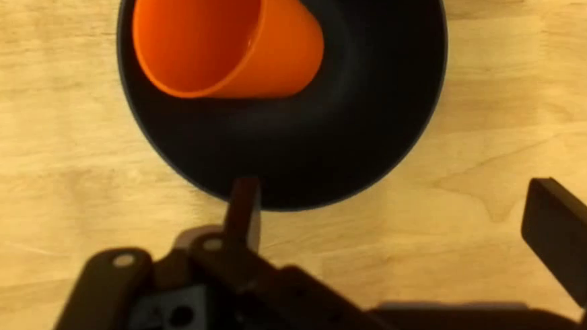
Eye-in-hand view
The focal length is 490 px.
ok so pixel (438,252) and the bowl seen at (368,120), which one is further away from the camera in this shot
pixel (438,252)
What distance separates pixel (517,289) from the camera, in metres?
0.38
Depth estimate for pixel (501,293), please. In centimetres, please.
38
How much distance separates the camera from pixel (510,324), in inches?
4
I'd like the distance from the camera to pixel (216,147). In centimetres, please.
30
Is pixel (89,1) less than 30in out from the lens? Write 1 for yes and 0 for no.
1
